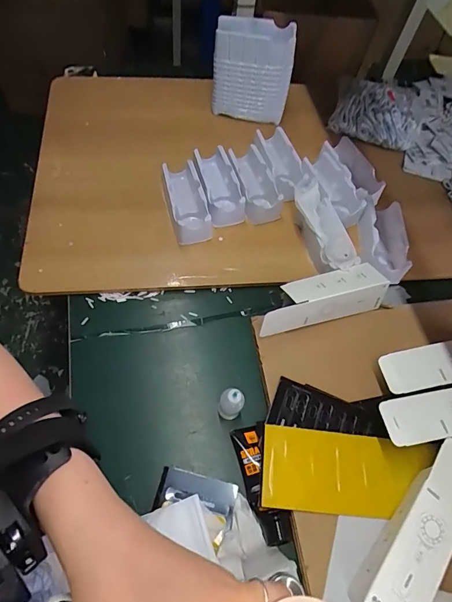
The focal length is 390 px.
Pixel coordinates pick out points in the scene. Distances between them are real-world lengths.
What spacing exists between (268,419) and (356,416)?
0.139m

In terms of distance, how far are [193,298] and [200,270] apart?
0.056m

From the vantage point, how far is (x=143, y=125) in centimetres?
93.3

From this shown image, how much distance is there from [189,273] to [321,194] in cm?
29.3

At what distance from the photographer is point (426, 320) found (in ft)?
2.382

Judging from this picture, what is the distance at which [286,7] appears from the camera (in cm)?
119.5

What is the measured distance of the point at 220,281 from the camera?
0.716 metres

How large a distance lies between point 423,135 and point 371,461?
78.1cm

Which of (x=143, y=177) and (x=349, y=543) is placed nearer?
(x=349, y=543)

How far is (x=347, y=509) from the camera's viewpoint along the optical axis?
0.546 meters

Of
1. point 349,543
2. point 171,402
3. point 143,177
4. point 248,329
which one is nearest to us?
point 349,543

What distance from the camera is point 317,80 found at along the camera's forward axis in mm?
1179

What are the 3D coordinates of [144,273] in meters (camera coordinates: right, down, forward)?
(-0.154, -0.052, 0.733)

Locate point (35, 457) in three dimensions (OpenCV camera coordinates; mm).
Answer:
(-98, 80, 200)

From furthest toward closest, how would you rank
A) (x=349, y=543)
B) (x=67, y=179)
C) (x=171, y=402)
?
(x=67, y=179) > (x=171, y=402) > (x=349, y=543)

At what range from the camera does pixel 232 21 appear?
2.745 feet

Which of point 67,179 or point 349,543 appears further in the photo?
point 67,179

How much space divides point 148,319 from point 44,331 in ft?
2.788

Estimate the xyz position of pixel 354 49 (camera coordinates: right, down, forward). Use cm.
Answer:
(39.4, -77.0, 119.0)

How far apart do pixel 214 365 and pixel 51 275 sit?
325mm

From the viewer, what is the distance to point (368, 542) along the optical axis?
0.514 metres

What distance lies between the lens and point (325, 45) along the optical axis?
1.114 metres

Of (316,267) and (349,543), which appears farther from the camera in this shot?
(316,267)
